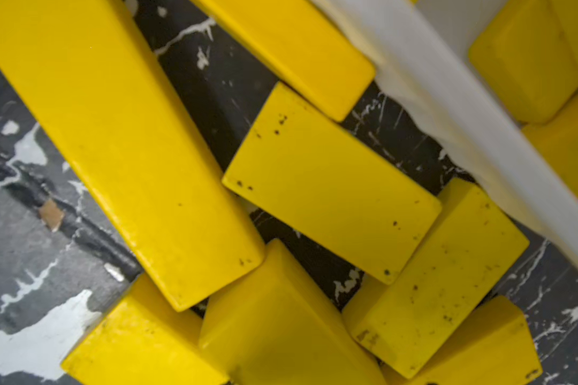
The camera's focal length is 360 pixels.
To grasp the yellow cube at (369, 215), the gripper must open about 29 mm.
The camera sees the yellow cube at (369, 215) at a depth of 106 mm.
